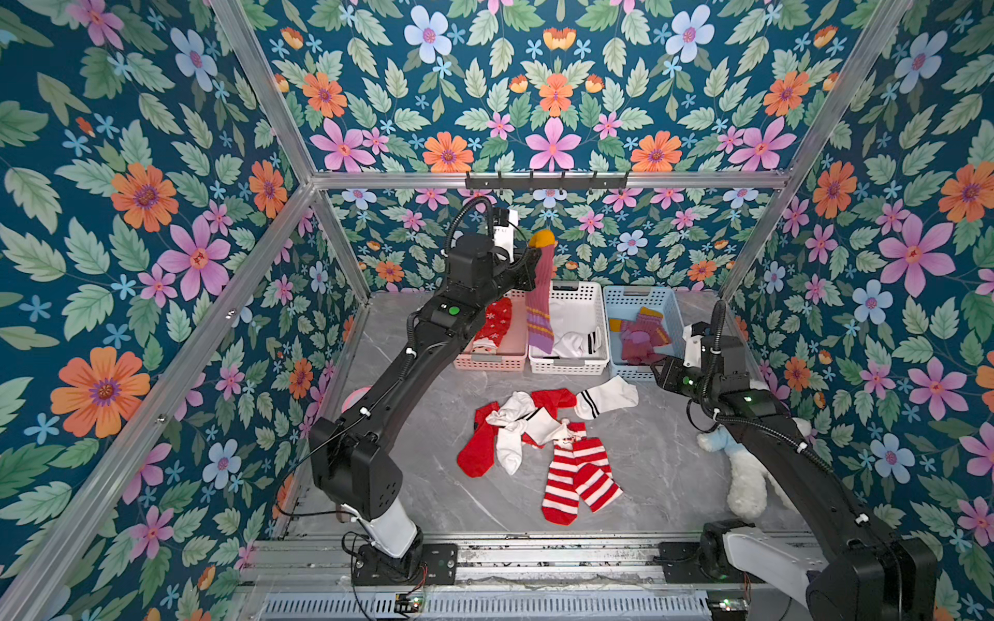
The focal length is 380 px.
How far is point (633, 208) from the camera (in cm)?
103.6
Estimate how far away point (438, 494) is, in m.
0.846
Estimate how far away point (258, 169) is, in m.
0.797
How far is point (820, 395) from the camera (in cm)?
89.2
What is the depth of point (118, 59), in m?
0.529
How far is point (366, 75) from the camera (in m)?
0.780
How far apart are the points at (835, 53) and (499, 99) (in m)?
0.681
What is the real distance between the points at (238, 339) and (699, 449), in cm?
102.1
